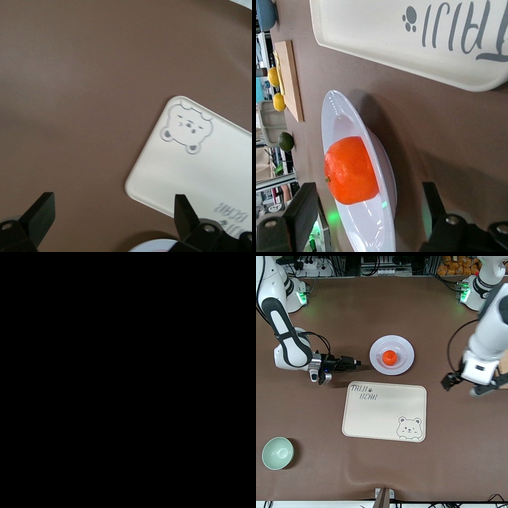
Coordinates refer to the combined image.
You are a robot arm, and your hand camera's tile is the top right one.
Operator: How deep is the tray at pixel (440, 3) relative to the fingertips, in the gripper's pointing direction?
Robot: approx. 2.0 cm
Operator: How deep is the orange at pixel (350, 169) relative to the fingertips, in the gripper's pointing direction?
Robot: approx. 11.2 cm
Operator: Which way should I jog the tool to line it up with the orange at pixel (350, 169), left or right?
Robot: left
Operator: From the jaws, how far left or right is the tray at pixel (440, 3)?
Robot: right by 4.6 cm
